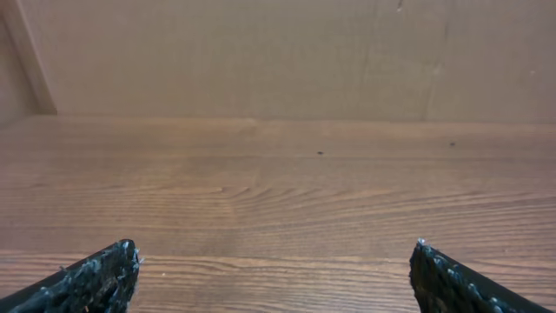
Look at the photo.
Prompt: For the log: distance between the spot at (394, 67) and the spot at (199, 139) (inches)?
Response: 16.2 in

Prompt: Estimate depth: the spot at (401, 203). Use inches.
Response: 14.8 in

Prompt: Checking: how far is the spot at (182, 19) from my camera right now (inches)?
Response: 20.9 in

